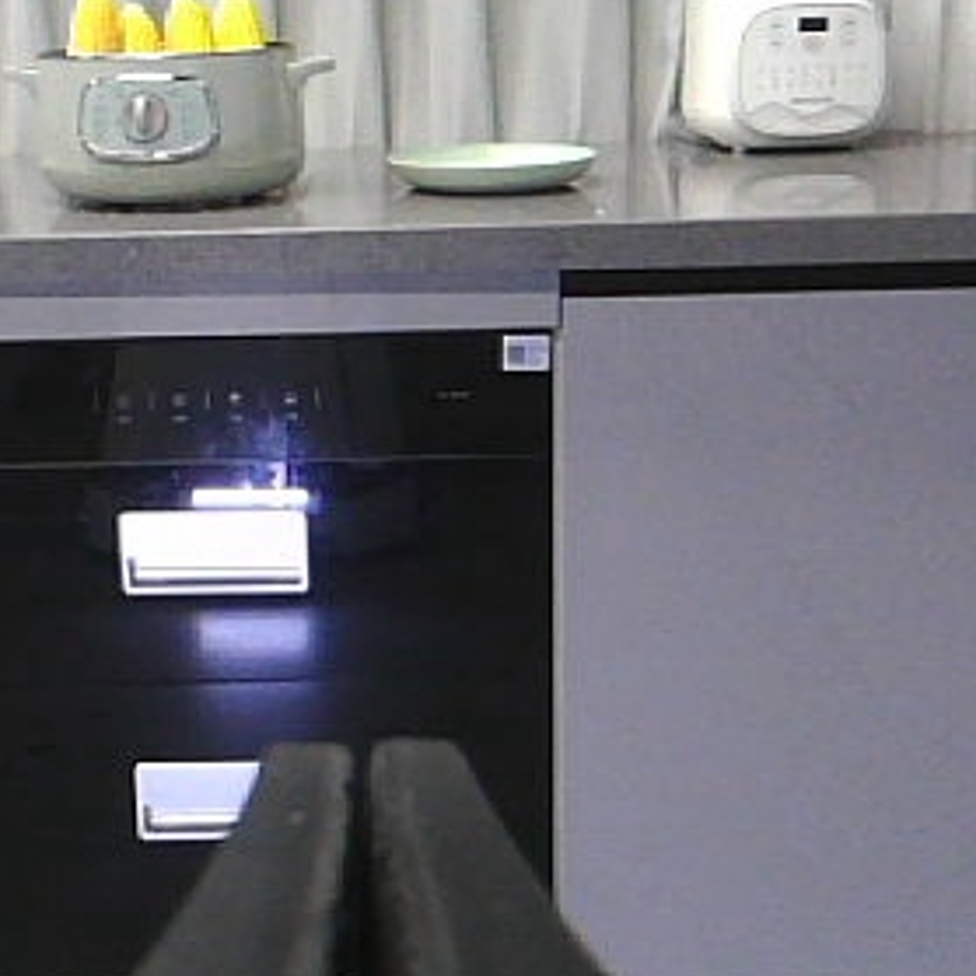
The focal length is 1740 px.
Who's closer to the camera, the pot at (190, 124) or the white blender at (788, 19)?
the pot

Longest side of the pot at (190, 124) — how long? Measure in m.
0.239 meters

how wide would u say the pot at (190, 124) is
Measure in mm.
125 millimeters

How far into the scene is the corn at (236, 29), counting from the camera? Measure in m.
1.633 meters

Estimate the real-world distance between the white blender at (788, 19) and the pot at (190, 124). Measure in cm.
66.1 centimeters

